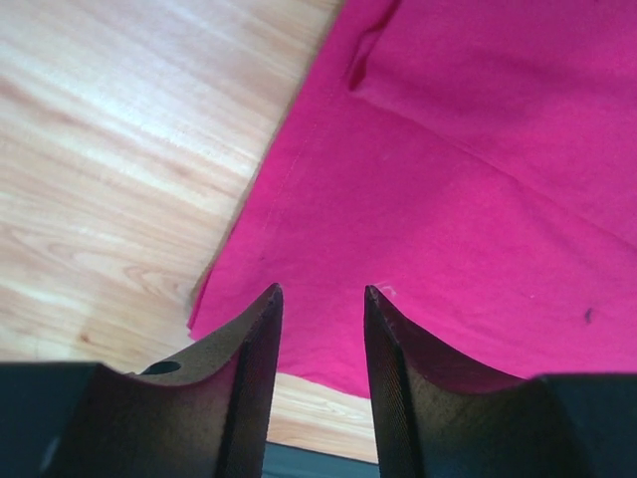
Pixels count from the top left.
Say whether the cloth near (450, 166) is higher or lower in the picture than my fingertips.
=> In the picture, the cloth near (450, 166) appears higher than the fingertips.
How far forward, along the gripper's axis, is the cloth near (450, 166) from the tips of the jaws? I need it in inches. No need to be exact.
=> About 3 inches along the axis.
